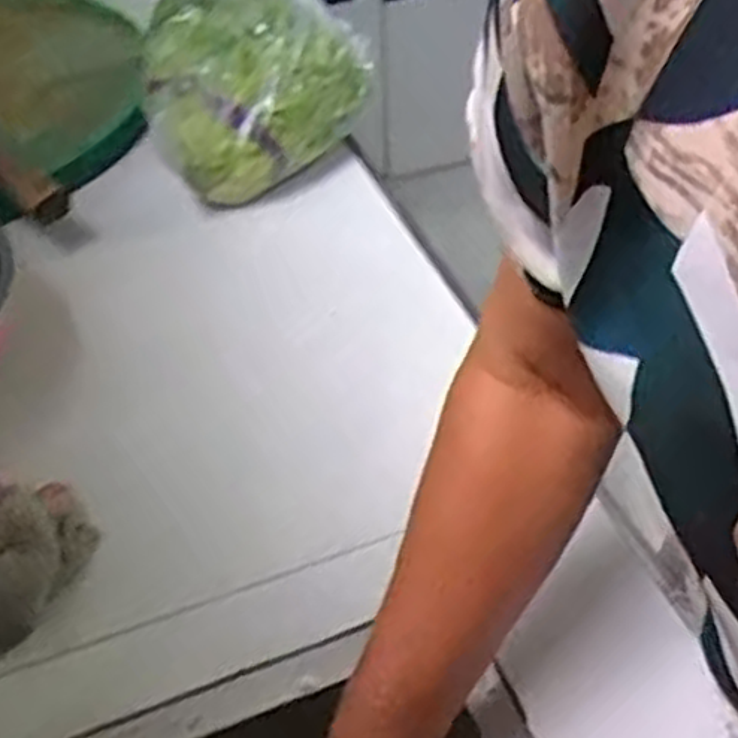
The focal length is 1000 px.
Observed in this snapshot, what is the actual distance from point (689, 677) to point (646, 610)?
0.142ft

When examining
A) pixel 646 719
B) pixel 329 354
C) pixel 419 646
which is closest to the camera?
pixel 419 646

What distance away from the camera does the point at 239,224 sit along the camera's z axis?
841 millimetres

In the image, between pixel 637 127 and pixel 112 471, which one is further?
pixel 112 471

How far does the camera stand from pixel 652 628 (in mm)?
557

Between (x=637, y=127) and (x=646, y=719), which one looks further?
(x=646, y=719)

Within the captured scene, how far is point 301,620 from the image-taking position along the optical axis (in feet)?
1.905

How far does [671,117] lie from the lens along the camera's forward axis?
25.4 centimetres

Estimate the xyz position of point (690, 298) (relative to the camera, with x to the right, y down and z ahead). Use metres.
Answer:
(0.089, -0.020, 0.273)

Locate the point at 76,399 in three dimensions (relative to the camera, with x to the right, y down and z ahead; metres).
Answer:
(-0.189, 0.019, 0.658)

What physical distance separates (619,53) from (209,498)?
0.448 metres

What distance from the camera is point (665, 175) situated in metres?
0.262

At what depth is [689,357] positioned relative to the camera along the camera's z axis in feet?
0.945

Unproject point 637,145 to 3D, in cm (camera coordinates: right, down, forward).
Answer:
(7.2, -6.0, 26.5)

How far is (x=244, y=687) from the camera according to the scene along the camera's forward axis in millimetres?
550

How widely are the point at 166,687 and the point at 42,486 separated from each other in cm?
15.7

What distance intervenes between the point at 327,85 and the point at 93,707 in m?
0.534

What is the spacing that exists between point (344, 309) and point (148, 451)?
189 millimetres

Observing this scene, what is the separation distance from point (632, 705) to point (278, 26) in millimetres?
589

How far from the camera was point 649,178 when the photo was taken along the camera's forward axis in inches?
10.48

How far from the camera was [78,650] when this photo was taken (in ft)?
1.860

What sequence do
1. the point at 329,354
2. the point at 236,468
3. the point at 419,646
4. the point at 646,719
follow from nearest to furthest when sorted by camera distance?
the point at 419,646 < the point at 646,719 < the point at 236,468 < the point at 329,354
